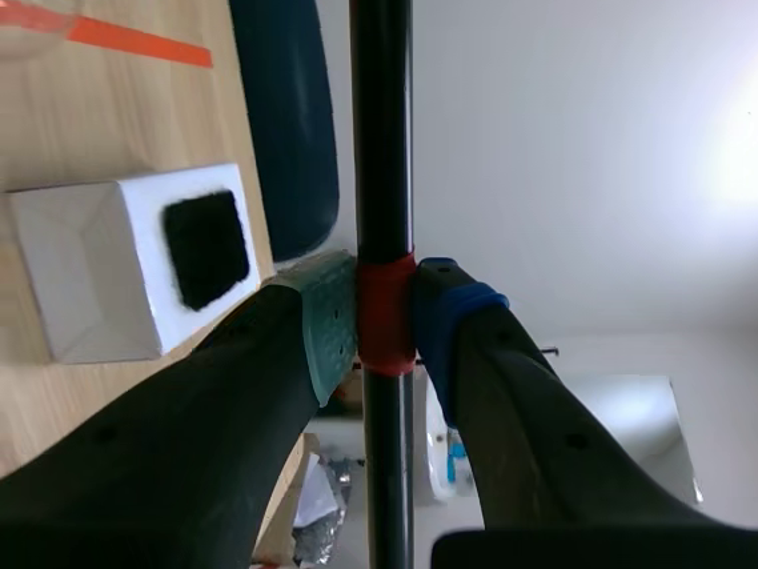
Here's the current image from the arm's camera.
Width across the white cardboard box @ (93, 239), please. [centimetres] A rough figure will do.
Approximately 16 cm
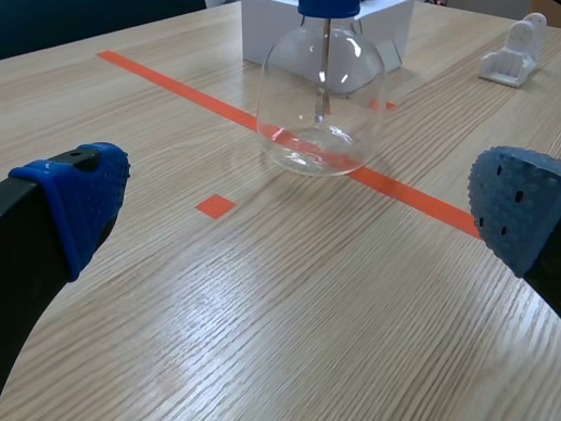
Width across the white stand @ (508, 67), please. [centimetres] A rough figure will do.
Approximately 4 cm
